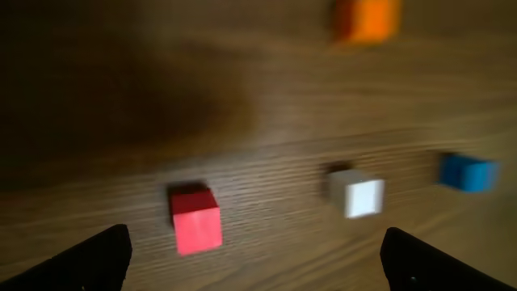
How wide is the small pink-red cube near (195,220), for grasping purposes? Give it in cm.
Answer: 2.5 cm
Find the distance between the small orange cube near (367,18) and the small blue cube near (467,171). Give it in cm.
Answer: 16.4 cm
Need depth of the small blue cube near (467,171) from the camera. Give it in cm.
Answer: 22.0 cm
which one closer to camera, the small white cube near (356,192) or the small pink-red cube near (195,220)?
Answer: the small pink-red cube
